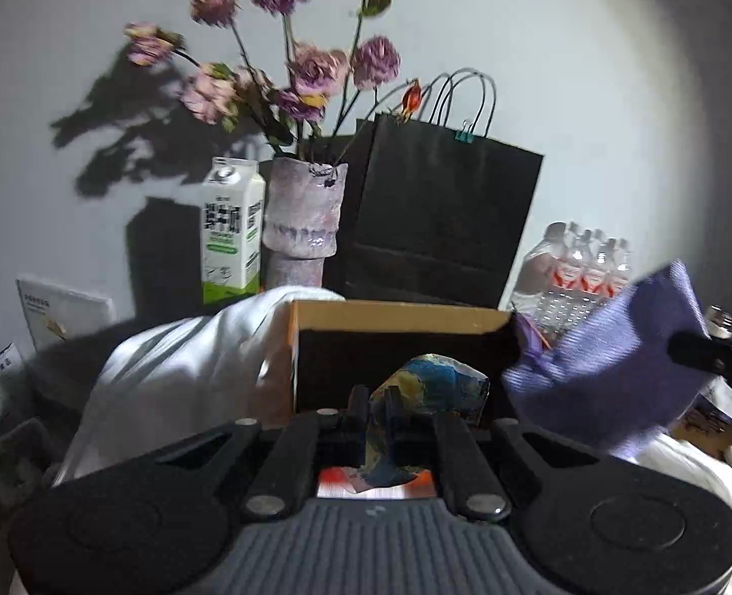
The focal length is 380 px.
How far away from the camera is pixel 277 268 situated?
1.899ft

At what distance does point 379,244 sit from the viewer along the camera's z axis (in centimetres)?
54.9

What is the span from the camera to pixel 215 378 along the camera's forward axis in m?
0.360

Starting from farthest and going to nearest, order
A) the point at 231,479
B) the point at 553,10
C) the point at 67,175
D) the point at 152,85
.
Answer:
1. the point at 67,175
2. the point at 152,85
3. the point at 553,10
4. the point at 231,479

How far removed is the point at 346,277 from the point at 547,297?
0.404 m

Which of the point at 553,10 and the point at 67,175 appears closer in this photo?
the point at 553,10

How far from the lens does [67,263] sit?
2.354ft

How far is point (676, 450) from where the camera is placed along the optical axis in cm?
31.8

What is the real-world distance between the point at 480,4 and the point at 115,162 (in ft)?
2.421

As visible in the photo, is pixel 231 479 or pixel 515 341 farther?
pixel 515 341

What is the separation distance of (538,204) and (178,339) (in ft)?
1.953

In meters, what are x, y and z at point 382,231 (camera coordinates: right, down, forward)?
(0.023, -0.096, 0.541)

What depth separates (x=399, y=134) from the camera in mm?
486

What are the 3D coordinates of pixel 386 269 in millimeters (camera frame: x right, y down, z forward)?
(31, -42, 564)

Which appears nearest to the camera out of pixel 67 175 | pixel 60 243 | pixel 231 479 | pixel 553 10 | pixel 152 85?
pixel 231 479

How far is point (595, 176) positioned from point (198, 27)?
754 mm

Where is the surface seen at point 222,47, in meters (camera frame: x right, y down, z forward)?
(-0.248, -0.424, 0.503)

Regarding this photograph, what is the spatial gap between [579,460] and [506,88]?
0.612 m

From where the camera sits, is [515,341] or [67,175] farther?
[67,175]

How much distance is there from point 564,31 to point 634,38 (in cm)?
15.7

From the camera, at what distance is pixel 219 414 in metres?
0.337

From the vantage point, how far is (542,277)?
651mm

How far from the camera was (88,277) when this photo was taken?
73.1 cm
